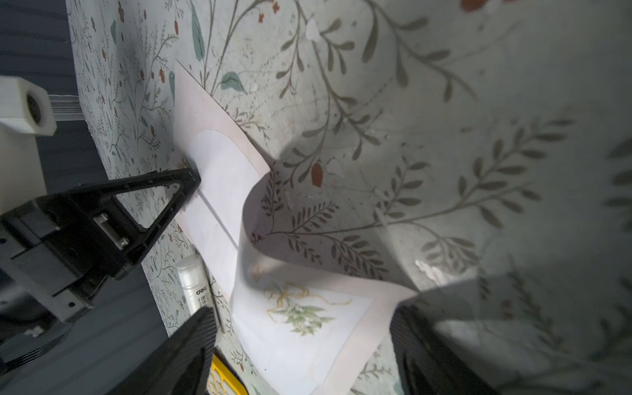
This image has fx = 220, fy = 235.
**Question:** Which is closest to the camera between the spot at (392, 352) and the spot at (157, 283)? Use a full sentence.
**Answer:** In this photo, of the spot at (392, 352) and the spot at (157, 283), the one closer to the camera is the spot at (392, 352).

**Question:** What's the distance from my viewpoint to the spot at (443, 135)? Use a full sentence.
**Answer:** Along the camera's viewing axis, the spot at (443, 135) is 2.7 inches out.

**Question:** Guess how far the spot at (212, 104) is from the lens. Use a full sentence.
**Answer:** The z-distance from the camera to the spot at (212, 104) is 6.0 inches.

**Question:** In terms of distance to the camera, which is greater: the spot at (465, 244) or the spot at (138, 295)? Use a full sentence.
**Answer:** Of the two, the spot at (465, 244) and the spot at (138, 295), the farther is the spot at (138, 295).

**Question:** Depth of the spot at (511, 182) from the viewer? Use a full sentence.
**Answer:** Looking through the camera, the spot at (511, 182) is about 2.4 inches away.

**Question:** Please estimate how far the spot at (465, 244) lies from the spot at (157, 283). Use a full sentence.
**Answer:** From the spot at (465, 244) to the spot at (157, 283) it is 22.3 inches.

